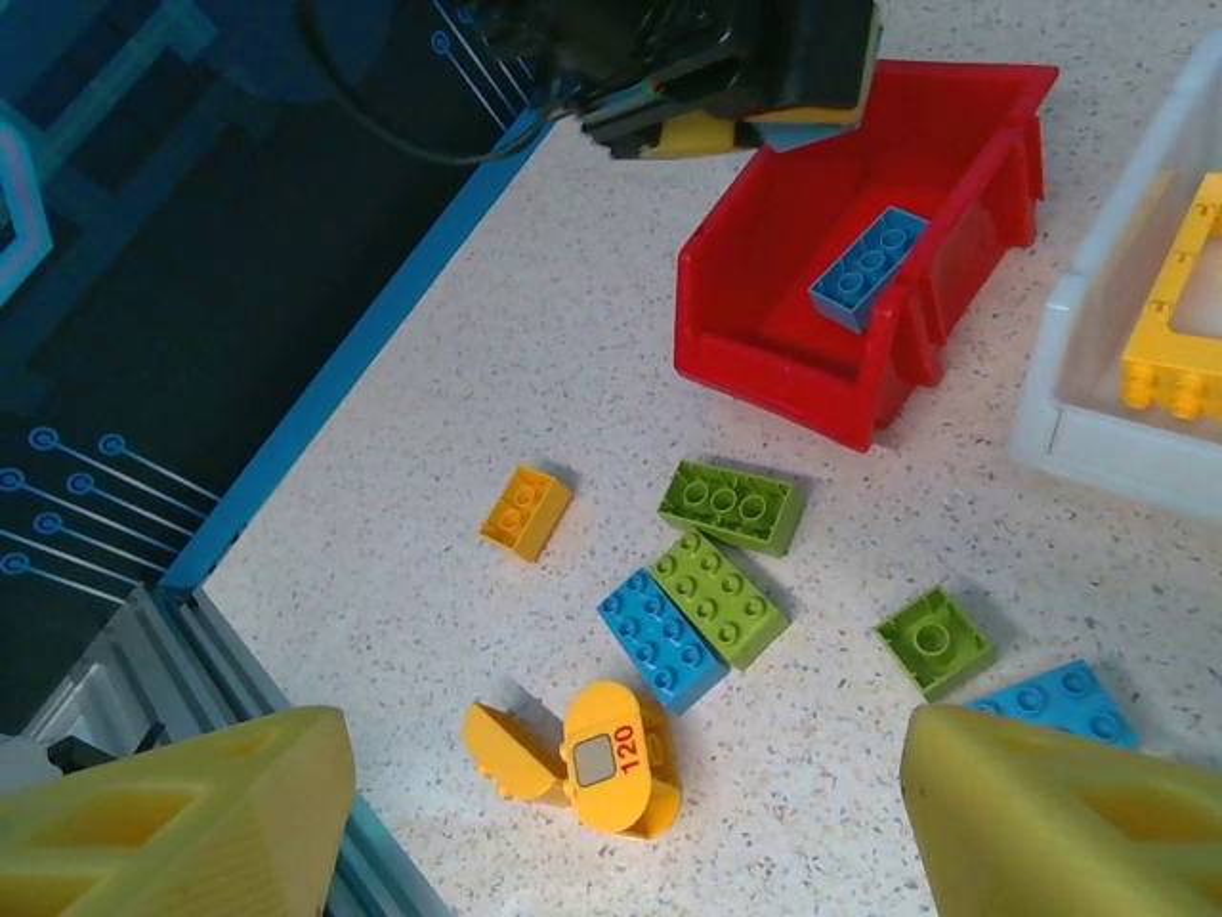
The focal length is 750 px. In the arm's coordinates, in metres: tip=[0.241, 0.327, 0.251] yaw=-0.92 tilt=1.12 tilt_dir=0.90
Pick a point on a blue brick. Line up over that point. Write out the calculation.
Blue brick: pixel (680, 669)
Spot straight below the gripper: (926, 893)
Gap right in the picture: about -0.082 m
Gap up in the picture: about 0.091 m
Picture right, in the arm's axes = (cos(yaw), sin(yaw)) = (cos(-0.92), sin(-0.92)) = (0.606, -0.796)
Picture up, in the arm's axes = (-sin(yaw), cos(yaw)) = (0.796, 0.606)
Move = gap right * picture right + gap up * picture up = -0.082 * (0.606, -0.796) + 0.091 * (0.796, 0.606) = (0.023, 0.120) m
Target = tip + move = (0.241, 0.327) + (0.023, 0.120) = (0.264, 0.447) m
Distance to move = sqrt(0.023^2 + 0.120^2) = 0.122 m
Lined up before the move (within 0.02 m)? 0.122 >= 0.02, so no
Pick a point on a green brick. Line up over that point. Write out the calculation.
Green brick: pixel (711, 591)
Spot straight below the gripper: (926, 893)
Gap right in the picture: about -0.064 m
Gap up in the picture: about 0.124 m
Picture right, in the arm's axes = (cos(yaw), sin(yaw)) = (cos(-0.92), sin(-0.92)) = (0.606, -0.796)
Picture up, in the arm's axes = (-sin(yaw), cos(yaw)) = (0.796, 0.606)
Move = gap right * picture right + gap up * picture up = -0.064 * (0.606, -0.796) + 0.124 * (0.796, 0.606) = (0.060, 0.126) m
Target = tip + move = (0.241, 0.327) + (0.060, 0.126) = (0.301, 0.453) m
Distance to move = sqrt(0.060^2 + 0.126^2) = 0.140 m
Lined up before the move (within 0.02 m)? 0.140 >= 0.02, so no
